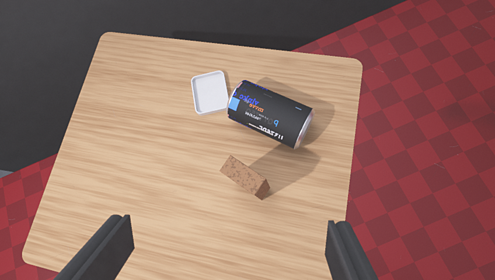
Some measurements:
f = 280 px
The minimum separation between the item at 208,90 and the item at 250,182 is 4.2 inches.
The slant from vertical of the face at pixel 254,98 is 86 deg.
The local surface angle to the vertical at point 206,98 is 90 deg.
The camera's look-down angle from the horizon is 73 deg.
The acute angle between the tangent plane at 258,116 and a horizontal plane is 36 deg.
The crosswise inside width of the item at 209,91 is 2.2 inches.
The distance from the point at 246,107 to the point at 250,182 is 5.0 inches.
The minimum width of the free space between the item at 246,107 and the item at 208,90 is 0.5 inches.
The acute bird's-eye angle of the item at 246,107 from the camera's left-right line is 28 deg.
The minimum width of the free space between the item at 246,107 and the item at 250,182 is 2.3 inches.
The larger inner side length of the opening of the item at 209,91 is 2.7 inches.
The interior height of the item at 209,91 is 0.3 inches.
